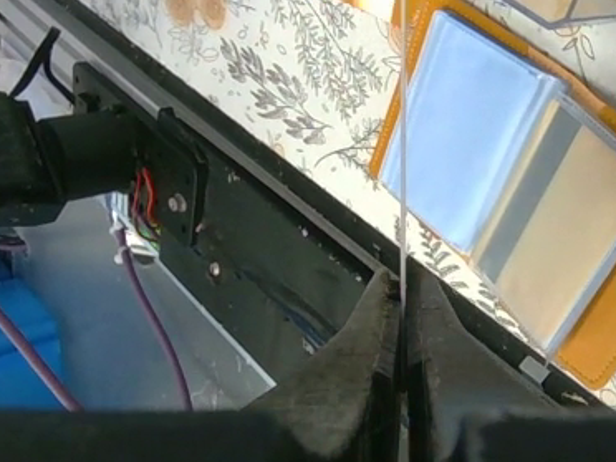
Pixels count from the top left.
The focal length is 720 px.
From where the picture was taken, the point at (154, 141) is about 21.1 inches away.
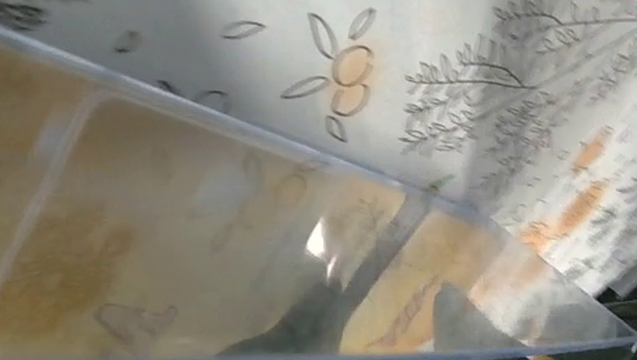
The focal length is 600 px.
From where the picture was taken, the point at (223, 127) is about 4.5 inches away.
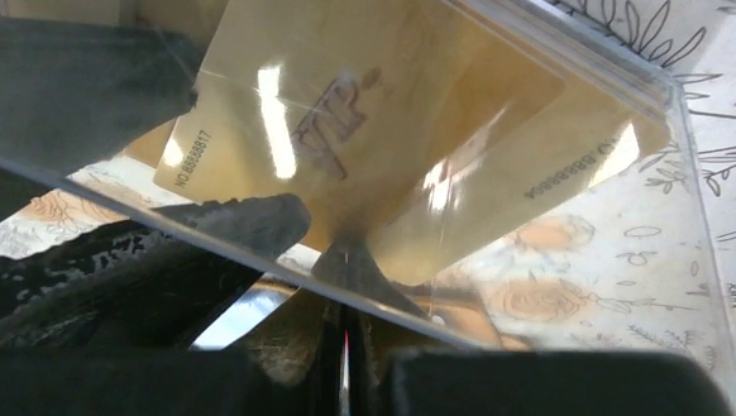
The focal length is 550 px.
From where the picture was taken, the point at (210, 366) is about 1.3 inches away.
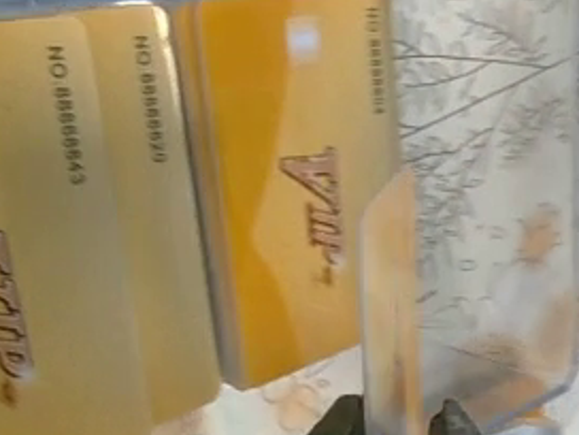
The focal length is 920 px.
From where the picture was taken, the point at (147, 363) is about 7.5 inches away.
